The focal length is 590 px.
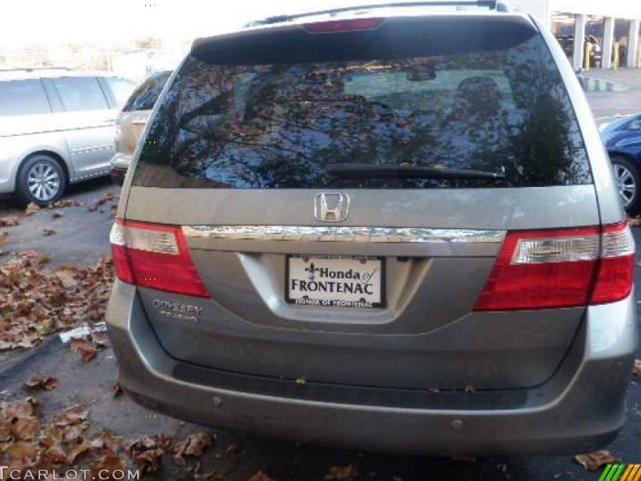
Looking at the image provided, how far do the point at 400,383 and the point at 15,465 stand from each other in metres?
2.00

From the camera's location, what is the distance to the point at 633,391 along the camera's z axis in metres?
3.24

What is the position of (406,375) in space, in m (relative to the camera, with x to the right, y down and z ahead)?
(0.30, 0.47, 2.06)

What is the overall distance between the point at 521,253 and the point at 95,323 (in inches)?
137

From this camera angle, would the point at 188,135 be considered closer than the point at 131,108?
Yes

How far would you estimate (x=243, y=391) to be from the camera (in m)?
2.18

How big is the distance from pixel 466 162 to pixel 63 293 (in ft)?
13.4

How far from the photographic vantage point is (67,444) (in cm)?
303

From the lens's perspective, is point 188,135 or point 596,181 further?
point 188,135

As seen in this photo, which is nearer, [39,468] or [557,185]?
[557,185]

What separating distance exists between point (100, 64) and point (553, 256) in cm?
3182

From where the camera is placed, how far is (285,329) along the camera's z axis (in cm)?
212

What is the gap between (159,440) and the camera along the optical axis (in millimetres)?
2983

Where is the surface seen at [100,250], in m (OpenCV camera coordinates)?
(-2.35, 0.11, 6.36)

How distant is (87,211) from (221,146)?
264 inches

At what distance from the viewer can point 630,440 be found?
2.84 m

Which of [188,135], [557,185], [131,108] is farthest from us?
[131,108]

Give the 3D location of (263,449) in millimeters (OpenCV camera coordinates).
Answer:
(-277, 1014, 2894)

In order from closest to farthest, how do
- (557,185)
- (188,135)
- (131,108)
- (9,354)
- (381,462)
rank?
(557,185), (188,135), (381,462), (9,354), (131,108)

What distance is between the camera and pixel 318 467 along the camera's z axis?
276cm

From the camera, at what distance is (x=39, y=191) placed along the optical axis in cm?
868

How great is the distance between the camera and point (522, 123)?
79.4 inches

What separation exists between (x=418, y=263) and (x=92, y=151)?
8.46 metres
